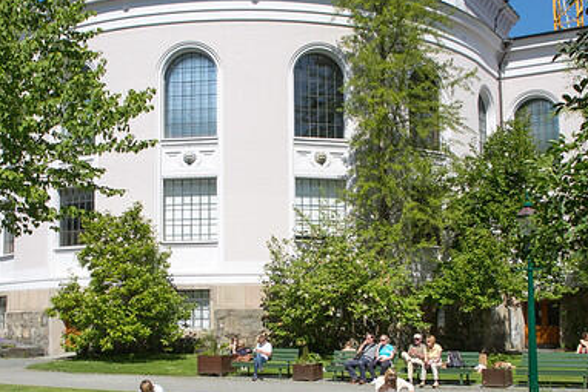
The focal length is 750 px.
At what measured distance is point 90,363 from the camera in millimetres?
26537

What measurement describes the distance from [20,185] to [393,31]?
23238mm

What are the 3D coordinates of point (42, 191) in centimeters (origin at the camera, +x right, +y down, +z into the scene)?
(-369, -6, 1096)

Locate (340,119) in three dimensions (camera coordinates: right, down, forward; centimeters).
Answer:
(200, -326, 3291)

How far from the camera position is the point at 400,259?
3035 centimetres

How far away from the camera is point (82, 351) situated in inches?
1132

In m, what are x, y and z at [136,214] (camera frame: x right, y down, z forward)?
(-6.12, 0.74, 29.02)

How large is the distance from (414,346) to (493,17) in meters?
28.4

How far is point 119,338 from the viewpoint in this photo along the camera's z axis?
27.1 meters

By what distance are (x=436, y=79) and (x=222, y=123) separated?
931 centimetres

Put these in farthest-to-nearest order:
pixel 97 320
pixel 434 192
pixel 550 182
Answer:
1. pixel 434 192
2. pixel 97 320
3. pixel 550 182

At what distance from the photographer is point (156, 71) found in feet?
105

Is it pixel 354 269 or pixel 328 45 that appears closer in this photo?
pixel 354 269

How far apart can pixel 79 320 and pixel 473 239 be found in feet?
53.0

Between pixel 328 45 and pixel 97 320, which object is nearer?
pixel 97 320

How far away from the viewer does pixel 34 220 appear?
12.2 m

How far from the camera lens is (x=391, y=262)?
29.6 metres

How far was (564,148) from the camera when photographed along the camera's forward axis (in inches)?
302

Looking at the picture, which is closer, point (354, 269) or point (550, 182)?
point (550, 182)

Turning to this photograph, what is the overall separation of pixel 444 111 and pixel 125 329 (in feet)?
54.4

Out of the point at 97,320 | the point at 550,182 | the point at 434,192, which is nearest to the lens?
the point at 550,182

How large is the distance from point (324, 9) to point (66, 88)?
2243 cm

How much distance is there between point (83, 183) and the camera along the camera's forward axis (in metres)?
12.9
